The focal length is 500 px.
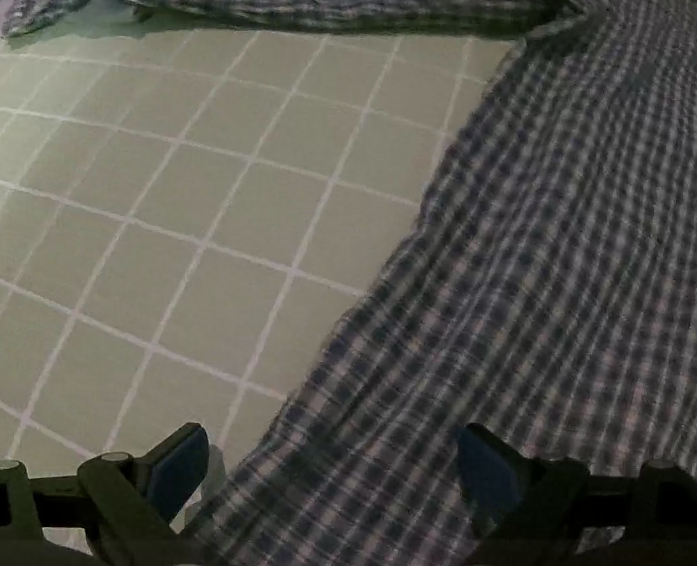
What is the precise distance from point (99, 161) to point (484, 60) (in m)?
0.211

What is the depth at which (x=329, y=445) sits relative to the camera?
0.515 feet

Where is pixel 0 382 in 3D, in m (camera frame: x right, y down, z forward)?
(-0.141, 0.039, 0.164)

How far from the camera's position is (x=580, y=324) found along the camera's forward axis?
17.9cm

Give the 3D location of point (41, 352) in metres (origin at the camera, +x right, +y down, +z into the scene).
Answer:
(-0.122, 0.027, 0.170)

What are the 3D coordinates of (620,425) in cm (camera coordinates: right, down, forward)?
(10.3, 5.3, 16.3)

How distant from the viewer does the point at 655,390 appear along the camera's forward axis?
16.9 cm

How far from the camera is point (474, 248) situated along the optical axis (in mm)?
192

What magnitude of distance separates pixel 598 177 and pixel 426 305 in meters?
0.109

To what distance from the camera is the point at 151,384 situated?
16.9cm

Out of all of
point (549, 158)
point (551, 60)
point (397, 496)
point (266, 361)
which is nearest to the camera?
point (397, 496)

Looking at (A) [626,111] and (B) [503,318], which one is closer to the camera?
(B) [503,318]

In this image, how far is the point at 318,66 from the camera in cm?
24.4

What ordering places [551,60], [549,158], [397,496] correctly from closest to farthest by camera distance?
1. [397,496]
2. [549,158]
3. [551,60]

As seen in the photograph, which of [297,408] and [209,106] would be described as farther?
[209,106]

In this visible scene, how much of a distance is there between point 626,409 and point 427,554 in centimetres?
9.3

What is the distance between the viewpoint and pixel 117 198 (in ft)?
0.664

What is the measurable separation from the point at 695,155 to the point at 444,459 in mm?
221

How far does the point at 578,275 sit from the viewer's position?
18.6 centimetres

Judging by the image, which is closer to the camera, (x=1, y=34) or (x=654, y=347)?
(x=654, y=347)

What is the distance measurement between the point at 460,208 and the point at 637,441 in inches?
4.58

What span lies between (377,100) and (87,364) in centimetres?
17.8

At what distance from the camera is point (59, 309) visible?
0.179 metres
